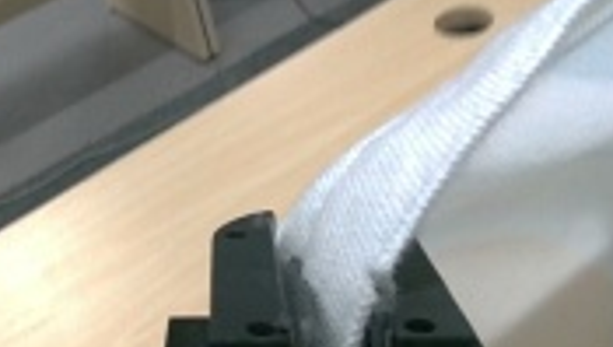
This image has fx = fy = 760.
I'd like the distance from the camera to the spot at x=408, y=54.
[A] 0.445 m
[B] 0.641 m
[B] 0.641 m
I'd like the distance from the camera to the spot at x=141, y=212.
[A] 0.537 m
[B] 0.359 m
[A] 0.537 m
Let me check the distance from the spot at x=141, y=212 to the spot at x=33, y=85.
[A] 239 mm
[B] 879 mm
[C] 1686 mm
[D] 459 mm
[C] 1686 mm
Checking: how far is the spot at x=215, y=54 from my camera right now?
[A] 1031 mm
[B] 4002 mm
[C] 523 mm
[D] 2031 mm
[D] 2031 mm
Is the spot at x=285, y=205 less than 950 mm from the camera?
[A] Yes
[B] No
[A] Yes
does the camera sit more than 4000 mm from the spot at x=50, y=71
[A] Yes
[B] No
[B] No
